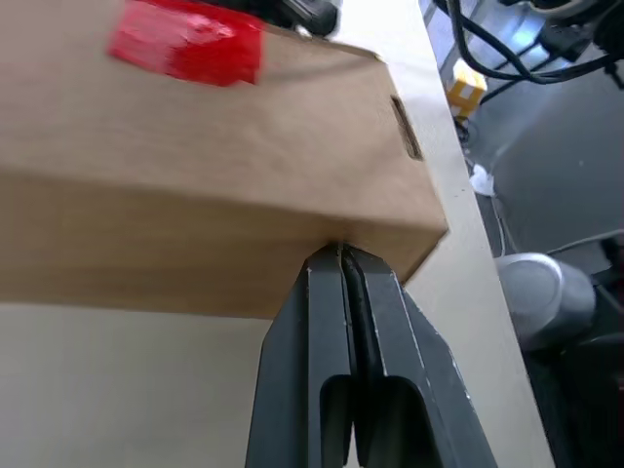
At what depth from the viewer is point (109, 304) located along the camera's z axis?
10.8 cm

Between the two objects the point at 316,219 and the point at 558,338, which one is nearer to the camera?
the point at 316,219

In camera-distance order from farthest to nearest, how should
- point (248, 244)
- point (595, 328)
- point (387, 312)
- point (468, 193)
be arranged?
point (595, 328) → point (468, 193) → point (248, 244) → point (387, 312)

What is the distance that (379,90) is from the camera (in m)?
0.132

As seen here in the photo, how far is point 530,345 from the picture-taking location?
34.2 cm

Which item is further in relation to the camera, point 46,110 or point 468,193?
point 468,193

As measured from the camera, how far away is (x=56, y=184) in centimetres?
7.6

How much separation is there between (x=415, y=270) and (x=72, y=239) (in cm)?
8.9

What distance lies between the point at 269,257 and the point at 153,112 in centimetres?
4.5

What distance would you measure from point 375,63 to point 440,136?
10.2cm

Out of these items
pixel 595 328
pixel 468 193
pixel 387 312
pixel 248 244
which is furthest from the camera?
pixel 595 328

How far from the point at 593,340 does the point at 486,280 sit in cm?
22.4

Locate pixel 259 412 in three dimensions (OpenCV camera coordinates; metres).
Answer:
(-0.007, 0.026, 0.056)

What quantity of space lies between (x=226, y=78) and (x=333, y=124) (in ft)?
0.108

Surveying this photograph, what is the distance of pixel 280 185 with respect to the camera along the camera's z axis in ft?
0.293

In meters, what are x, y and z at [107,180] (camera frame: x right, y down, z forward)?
(-0.040, -0.011, 0.077)

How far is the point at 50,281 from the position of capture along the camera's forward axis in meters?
0.100

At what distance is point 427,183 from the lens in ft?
0.356

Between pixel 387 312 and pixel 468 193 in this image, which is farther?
pixel 468 193

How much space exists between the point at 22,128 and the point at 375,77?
10.6 cm

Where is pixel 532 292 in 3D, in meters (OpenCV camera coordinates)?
(0.203, 0.053, 0.345)

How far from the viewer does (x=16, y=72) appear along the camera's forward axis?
8.9 cm

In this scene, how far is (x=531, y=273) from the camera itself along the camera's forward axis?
0.354 metres
